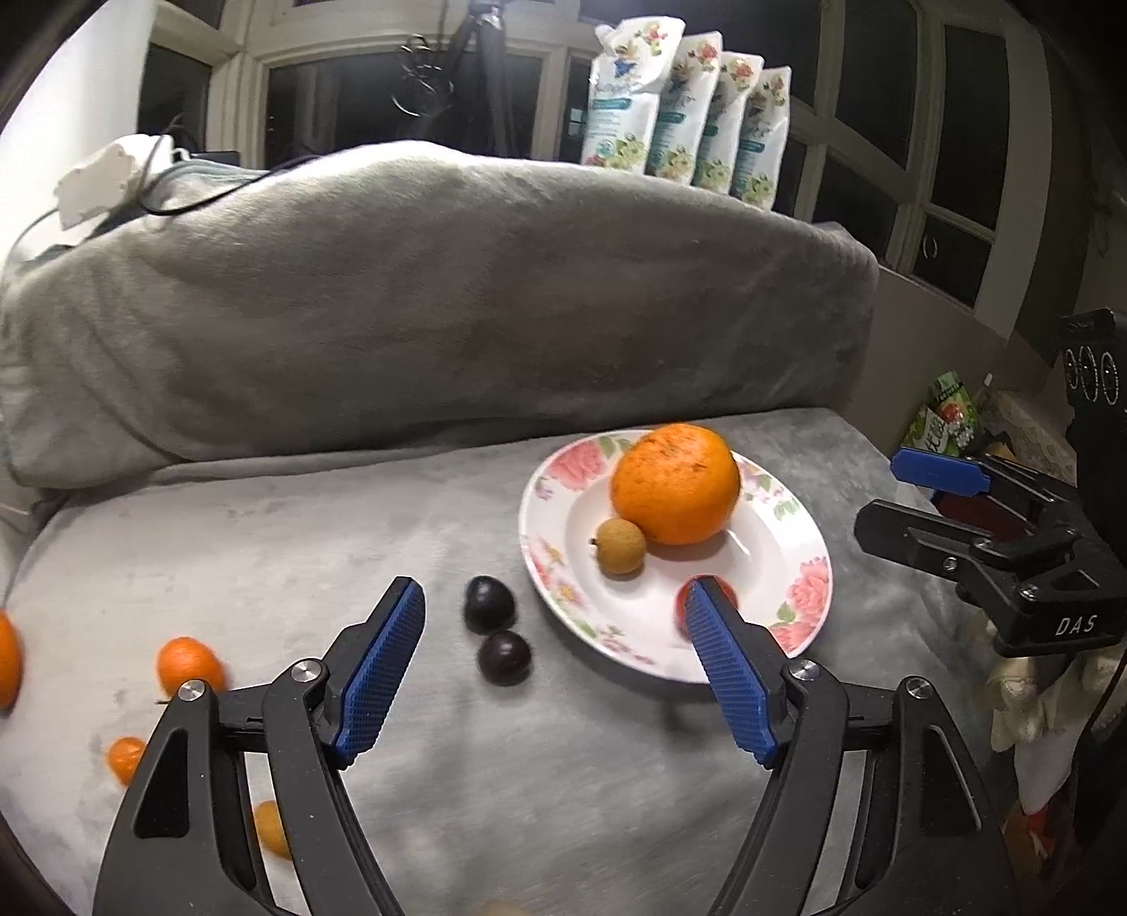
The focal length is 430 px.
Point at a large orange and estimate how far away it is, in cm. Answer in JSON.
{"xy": [675, 485], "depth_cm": 21.3}
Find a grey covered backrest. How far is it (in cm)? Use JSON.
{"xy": [401, 294], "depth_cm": 22.2}
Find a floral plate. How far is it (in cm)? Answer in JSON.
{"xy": [773, 554], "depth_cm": 23.5}
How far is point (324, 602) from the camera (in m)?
0.193
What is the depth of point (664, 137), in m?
0.375
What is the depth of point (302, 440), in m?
0.266
